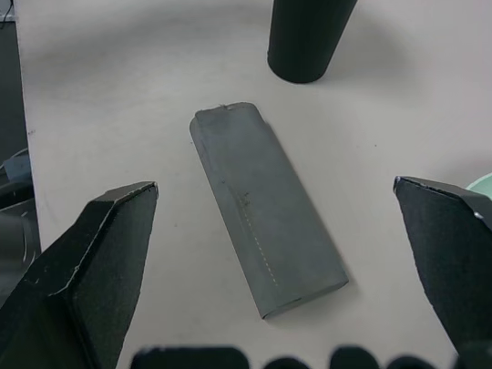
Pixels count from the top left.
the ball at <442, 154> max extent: Ball not visible.
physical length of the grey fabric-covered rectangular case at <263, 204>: 0.150 m.
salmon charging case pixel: Salmon charging case not found.
